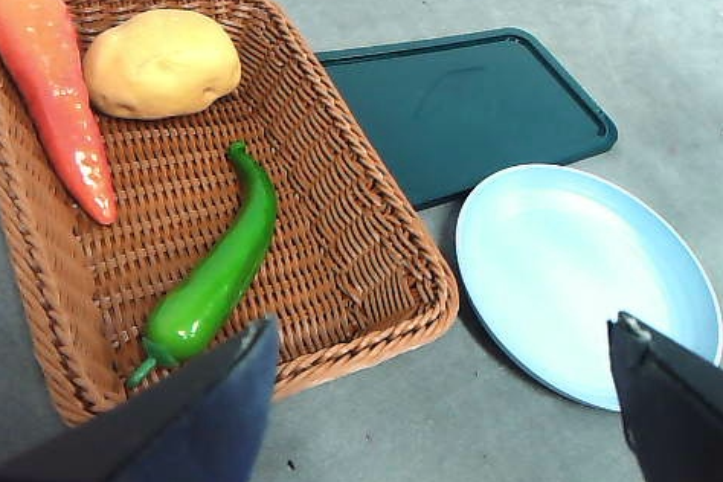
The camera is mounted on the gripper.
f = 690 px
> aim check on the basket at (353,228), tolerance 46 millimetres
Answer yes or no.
no
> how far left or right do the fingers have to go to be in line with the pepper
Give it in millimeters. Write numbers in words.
left by one hundred nineteen millimetres
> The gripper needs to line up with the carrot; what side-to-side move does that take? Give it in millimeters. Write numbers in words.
left by two hundred sixteen millimetres
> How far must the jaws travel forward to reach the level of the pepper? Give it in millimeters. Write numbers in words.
two hundred seventeen millimetres
